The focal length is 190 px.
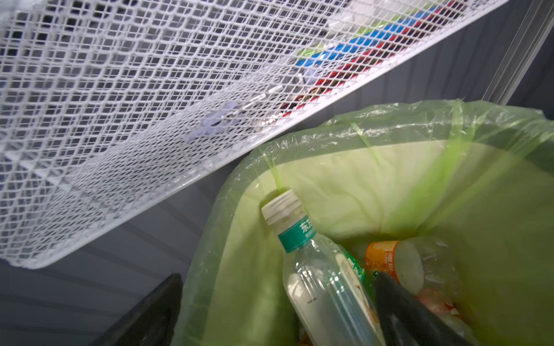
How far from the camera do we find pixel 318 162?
7.57 inches

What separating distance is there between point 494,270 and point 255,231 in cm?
21.2

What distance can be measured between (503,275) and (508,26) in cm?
49.0

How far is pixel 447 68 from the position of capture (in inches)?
14.74

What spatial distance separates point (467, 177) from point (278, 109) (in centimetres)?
17.3

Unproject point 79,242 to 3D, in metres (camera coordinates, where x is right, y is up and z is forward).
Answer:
(-0.112, -0.037, 0.110)

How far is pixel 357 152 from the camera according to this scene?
0.180 meters

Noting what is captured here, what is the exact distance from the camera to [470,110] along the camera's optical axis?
0.474 feet

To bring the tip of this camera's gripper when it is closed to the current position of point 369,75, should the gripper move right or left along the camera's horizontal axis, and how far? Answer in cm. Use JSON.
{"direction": "right", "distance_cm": 6.3}

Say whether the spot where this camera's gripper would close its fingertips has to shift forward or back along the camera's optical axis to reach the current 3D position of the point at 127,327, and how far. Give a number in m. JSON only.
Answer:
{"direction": "back", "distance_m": 0.031}

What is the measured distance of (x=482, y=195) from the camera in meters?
0.163

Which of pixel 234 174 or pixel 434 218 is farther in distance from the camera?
pixel 434 218

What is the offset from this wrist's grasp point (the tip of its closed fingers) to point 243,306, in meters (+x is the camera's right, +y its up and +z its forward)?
(-0.028, -0.056, 0.071)

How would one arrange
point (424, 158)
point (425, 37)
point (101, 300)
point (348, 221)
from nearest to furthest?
point (425, 37)
point (424, 158)
point (348, 221)
point (101, 300)

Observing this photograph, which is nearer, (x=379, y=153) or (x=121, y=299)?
(x=379, y=153)

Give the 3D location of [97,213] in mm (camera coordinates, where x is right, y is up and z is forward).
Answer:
(-100, -21, 108)

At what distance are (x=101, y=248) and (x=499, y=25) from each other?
0.767 m

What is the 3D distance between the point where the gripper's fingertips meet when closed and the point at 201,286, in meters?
0.065

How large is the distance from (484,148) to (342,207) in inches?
5.27

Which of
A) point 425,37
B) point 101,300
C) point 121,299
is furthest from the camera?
point 121,299

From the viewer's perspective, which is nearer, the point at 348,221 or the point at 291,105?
the point at 291,105

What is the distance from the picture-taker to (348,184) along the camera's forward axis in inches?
8.27

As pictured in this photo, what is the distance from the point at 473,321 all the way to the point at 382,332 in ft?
0.668

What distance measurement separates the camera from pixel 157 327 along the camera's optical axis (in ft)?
0.255

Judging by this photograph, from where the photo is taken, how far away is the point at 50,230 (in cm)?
10.4

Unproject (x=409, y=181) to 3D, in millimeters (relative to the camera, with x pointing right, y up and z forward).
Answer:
(132, -8, 195)

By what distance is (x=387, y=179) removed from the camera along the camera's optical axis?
0.648 ft
